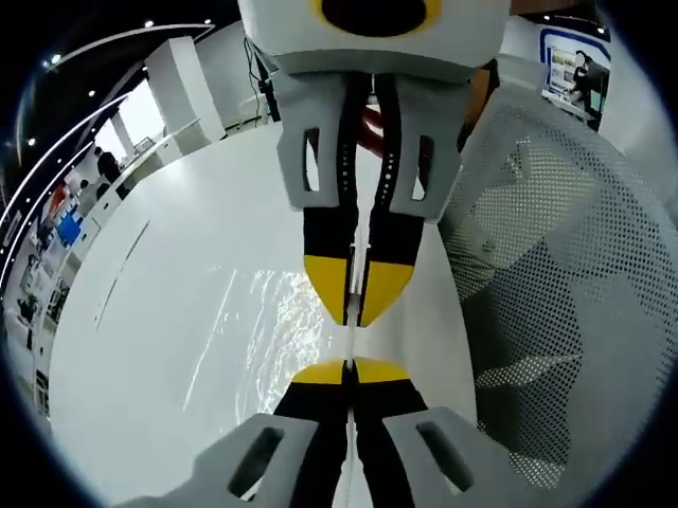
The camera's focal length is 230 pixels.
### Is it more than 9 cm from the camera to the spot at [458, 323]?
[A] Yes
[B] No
[A] Yes

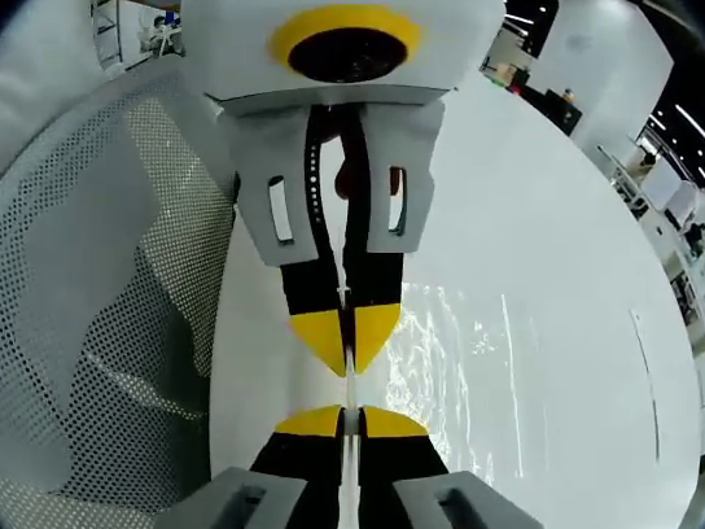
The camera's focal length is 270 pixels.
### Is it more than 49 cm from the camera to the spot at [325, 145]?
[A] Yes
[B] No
[B] No

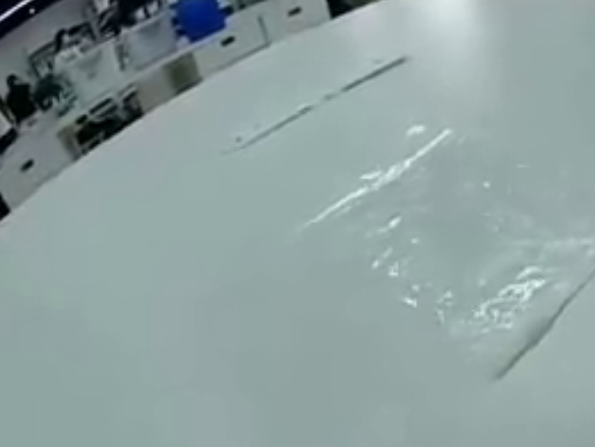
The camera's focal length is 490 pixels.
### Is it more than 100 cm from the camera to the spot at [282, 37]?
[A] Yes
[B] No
[A] Yes

